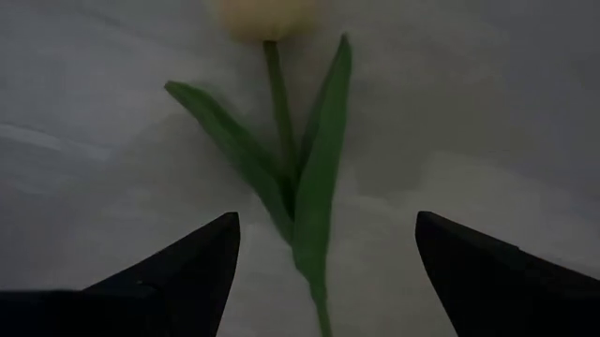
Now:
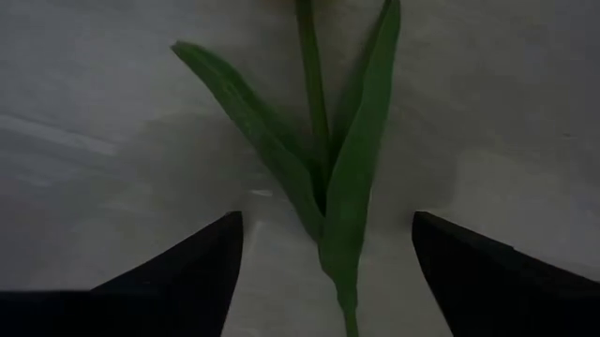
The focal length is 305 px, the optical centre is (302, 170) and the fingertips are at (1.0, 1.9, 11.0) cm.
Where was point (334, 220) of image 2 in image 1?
[302, 225]
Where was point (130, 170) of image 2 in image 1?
[125, 180]
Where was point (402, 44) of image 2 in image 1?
[355, 77]
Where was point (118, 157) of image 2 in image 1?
[111, 166]
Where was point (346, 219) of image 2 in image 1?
[312, 224]
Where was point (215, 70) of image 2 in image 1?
[199, 104]
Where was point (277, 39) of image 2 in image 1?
[251, 74]
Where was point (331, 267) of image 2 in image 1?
[302, 266]
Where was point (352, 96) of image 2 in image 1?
[314, 122]
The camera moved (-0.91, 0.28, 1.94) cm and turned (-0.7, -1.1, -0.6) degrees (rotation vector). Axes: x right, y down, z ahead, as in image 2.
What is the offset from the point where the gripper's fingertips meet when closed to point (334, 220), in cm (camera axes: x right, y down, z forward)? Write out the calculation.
Same point in image 1: (302, 225)
Lens distortion: small
Corrected for the turn = (302, 225) rotated by (0.7, 1.1, 0.6) degrees = (307, 221)
Disparity in x = 307 - 334 = -27 px
Pixels from centre = 307 - 302 = 5 px
Depth = (focal length * move right - pixels from centre * move ahead) / disparity = (305 * (-0.91) - 5 * 1.94) / (-27) = (-277.55 - 9.7) / (-27) = -287.25 / (-27) = 10.6 cm
Right of the camera = (x - centre x) * depth / focal length = (334 - 302) * 10.6 / 305 = 1.1 cm
Down from the camera = (y - centre y) * depth / focal length = (220 - 170) * 10.6 / 305 = 1.7 cm
From the fingertips = (right, down, depth) - fingertips = (1.1, 1.7, 10.6) - (1.0, 1.9, 11.0) = (0.1, -0.2, -0.4) cm
If I closed now, would that point be between the fingertips? yes
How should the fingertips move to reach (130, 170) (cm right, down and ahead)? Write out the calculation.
Same point in image 1: (125, 180)
Lens distortion: small
Corrected for the turn = (125, 180) rotated by (0.7, 1.1, 0.6) degrees = (133, 174)
Disparity in y = 174 - 170 = 4 px, too small to triangulate
Depth by eye ~ 10.7 cm
Right of the camera = (x - centre x) * depth / focal length = (130 - 302) * 10.7 / 305 = -6.0 cm
Down from the camera = (y - centre y) * depth / focal length = (170 - 170) * 10.7 / 305 = 0.0 cm
From the fingertips = (right, down, depth) - fingertips = (-6.0, 0.0, 10.7) - (1.0, 1.9, 11.0) = (-7.0, -1.9, -0.3) cm
If I closed now, would that point be between the fingertips? no
